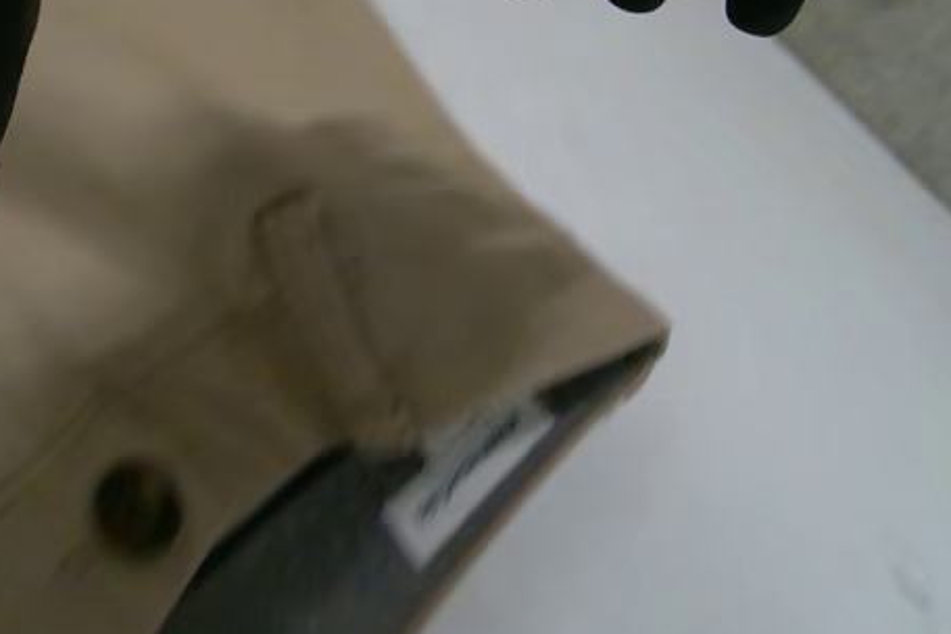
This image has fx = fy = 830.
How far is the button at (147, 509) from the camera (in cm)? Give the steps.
Actual size ≈ 1.8 cm
Edge pixels: (92, 509), (182, 509)
Apparent size = 182 − 92 = 90 px
Depth = focal length × actual size ÷ apparent size = 830 × 1.8 ÷ 90 = 16.6 cm
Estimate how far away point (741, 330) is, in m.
0.341
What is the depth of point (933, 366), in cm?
41.3
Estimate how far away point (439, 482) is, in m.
0.218
